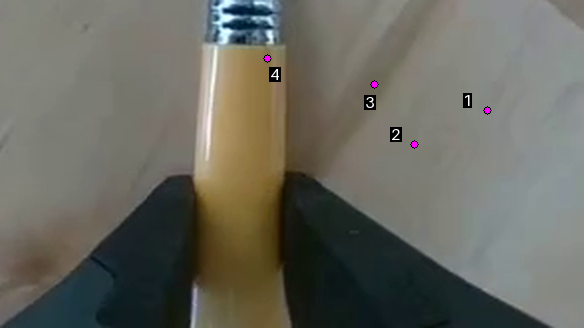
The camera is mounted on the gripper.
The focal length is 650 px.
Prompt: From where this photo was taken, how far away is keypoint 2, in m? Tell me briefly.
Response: 0.113 m.

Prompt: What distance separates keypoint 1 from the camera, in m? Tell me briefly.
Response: Roughly 0.114 m from the viewpoint.

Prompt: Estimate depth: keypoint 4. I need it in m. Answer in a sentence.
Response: It's 0.098 m away.

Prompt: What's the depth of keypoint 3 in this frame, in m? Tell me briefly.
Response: About 0.109 m.

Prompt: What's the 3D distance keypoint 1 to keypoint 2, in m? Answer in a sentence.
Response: I get 0.014 m.

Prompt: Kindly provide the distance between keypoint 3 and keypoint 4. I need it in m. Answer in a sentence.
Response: The distance is about 0.020 m.

